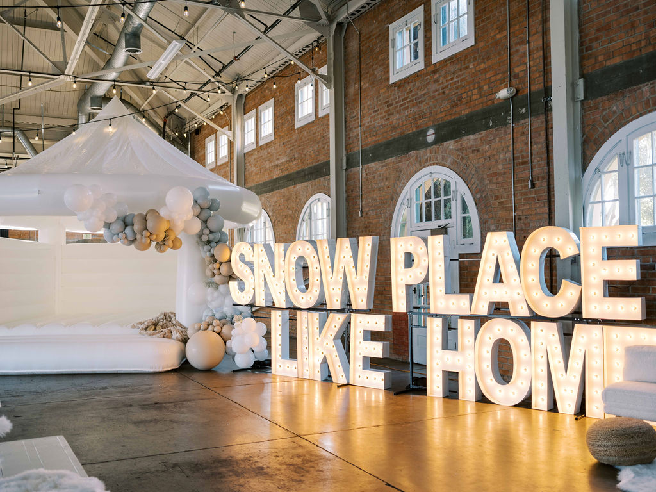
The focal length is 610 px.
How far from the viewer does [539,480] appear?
3.46 metres

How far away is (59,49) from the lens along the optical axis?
1419 centimetres

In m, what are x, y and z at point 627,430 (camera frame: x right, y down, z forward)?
(1.83, 1.13, 3.69)

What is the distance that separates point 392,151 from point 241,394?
4325 mm

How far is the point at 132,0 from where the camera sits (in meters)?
9.98

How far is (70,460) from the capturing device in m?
3.86

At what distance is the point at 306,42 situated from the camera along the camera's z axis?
420 inches

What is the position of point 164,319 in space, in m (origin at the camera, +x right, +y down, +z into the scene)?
(-2.16, 0.98, 7.99)

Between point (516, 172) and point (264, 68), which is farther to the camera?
point (264, 68)

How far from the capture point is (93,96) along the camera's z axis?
47.7 feet

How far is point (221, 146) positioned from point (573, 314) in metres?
11.4

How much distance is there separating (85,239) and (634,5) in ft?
60.2

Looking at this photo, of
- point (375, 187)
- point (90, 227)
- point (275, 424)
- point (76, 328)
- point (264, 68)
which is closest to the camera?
point (275, 424)

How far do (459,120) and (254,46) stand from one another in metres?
5.67

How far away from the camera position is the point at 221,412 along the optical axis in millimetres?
5254

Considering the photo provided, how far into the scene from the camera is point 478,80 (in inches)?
287

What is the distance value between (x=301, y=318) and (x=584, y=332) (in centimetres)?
310

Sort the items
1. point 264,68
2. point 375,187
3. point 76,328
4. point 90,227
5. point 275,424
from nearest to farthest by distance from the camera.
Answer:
point 275,424 → point 90,227 → point 76,328 → point 375,187 → point 264,68

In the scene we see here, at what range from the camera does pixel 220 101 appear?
1470 cm

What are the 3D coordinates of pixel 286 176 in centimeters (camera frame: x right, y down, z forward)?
(-81, -137, 1191)

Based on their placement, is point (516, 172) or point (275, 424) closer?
point (275, 424)

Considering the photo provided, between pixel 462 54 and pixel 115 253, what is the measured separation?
6150 millimetres

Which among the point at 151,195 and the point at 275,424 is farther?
the point at 151,195
